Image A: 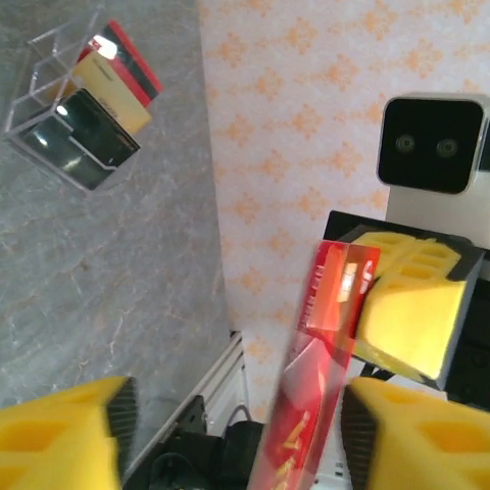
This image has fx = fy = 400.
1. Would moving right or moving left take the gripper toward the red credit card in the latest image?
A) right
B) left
B) left
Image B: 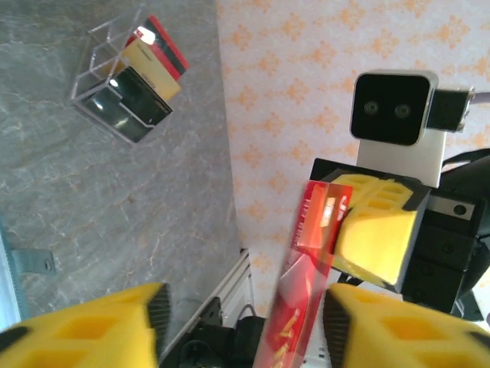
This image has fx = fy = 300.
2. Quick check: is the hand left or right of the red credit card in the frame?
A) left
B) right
B) right
